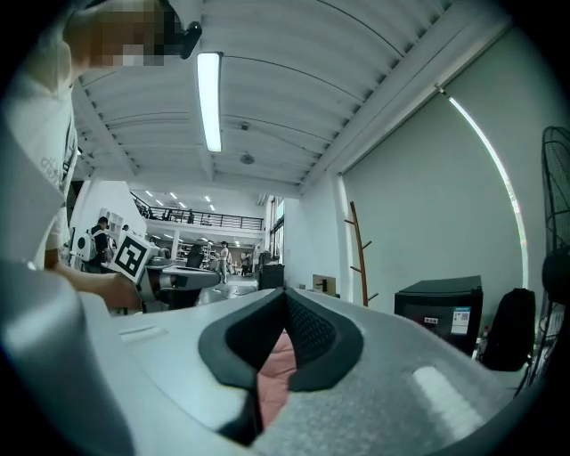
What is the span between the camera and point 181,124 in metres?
1.295

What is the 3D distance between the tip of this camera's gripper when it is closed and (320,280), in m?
1.909

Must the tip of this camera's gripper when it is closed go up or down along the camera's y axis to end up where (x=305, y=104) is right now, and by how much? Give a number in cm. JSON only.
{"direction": "up", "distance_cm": 142.4}

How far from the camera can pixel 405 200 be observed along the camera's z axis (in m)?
1.026

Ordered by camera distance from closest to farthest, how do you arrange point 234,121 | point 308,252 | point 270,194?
point 234,121
point 308,252
point 270,194

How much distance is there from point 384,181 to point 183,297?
5.851ft

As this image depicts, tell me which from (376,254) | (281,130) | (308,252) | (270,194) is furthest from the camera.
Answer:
(270,194)

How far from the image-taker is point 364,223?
150.6 cm

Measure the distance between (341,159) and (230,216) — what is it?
10.712 feet

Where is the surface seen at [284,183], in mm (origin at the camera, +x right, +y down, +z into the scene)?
(-18, -864, 2883)

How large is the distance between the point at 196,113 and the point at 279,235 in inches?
134.25

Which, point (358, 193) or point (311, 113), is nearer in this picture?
point (311, 113)

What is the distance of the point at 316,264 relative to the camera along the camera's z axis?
2.079 metres

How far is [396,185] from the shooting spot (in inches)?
44.22

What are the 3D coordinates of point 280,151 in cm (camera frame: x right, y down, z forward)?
(-8.5, -113.8, 202.6)

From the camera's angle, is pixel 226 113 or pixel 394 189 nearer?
pixel 394 189

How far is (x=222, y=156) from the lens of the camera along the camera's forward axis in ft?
6.739

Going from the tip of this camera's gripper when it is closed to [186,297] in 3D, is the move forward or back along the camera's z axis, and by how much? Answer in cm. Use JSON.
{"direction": "forward", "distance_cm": 9.7}

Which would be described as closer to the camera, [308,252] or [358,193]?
[358,193]

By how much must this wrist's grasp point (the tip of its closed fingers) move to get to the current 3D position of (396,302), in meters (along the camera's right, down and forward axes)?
(0.511, 0.310, 0.345)

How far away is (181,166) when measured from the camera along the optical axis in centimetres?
217.6

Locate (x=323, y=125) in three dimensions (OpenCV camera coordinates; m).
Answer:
(0.512, -1.298, 1.533)

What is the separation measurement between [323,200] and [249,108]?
166.9 centimetres

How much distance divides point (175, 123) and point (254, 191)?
179.6 cm

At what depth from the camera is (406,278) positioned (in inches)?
36.34

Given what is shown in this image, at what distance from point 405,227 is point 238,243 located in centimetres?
390.3

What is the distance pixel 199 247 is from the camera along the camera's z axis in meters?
2.320
